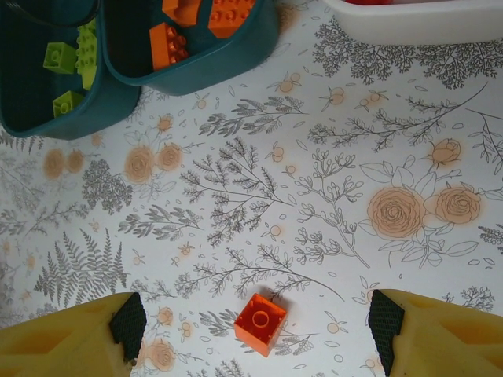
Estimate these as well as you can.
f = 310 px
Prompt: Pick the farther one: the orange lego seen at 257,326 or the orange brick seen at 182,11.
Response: orange brick

